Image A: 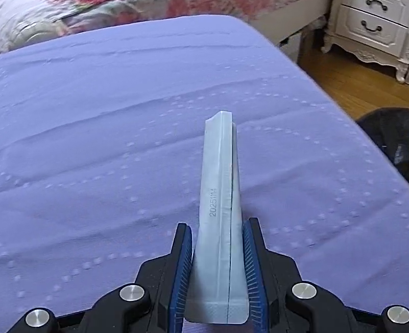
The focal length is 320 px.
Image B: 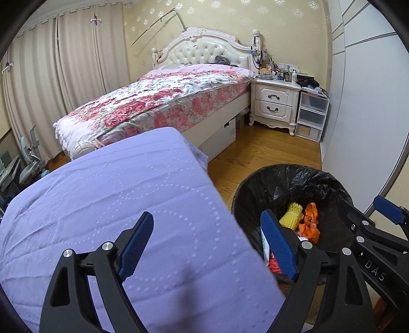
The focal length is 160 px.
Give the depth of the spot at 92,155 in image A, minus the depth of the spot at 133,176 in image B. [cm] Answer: -3.2 centimetres
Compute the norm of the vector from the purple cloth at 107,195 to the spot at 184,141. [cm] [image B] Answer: roughly 18.2 centimetres
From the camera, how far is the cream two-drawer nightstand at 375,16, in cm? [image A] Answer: roughly 135.8 centimetres
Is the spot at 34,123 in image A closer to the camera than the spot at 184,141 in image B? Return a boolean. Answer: true
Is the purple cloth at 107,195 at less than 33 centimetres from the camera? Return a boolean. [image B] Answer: true
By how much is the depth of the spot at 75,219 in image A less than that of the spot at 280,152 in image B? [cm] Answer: 113.4 centimetres
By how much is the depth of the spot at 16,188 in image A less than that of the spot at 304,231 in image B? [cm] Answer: 9.9 centimetres
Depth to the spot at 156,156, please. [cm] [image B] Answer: roughly 27.1 centimetres
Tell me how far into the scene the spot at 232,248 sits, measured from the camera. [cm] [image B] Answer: roughly 14.0 centimetres
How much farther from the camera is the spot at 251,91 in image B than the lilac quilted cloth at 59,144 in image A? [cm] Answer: 124.5 centimetres
